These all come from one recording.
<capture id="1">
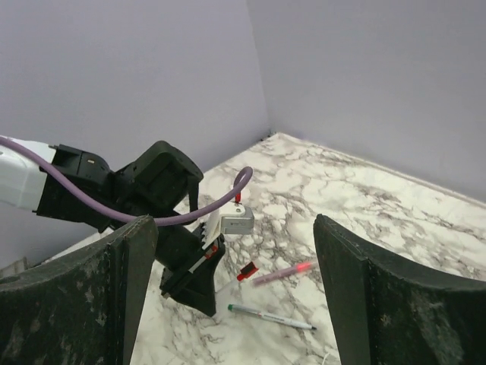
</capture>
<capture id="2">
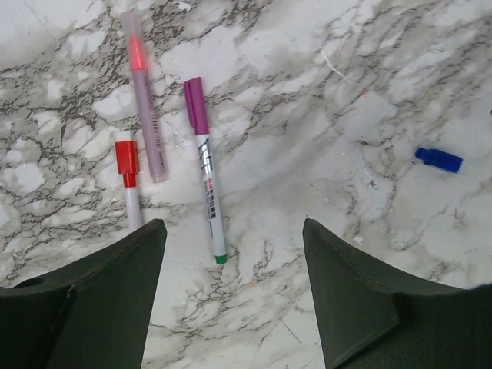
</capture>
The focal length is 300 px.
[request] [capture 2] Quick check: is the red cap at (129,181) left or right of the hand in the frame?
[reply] Left
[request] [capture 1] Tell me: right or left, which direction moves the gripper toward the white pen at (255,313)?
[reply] Right
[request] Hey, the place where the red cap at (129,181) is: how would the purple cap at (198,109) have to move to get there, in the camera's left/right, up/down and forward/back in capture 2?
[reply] Left by 52 mm; down by 51 mm; forward by 7 mm
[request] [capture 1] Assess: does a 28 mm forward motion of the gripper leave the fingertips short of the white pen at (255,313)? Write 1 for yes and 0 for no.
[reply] 1
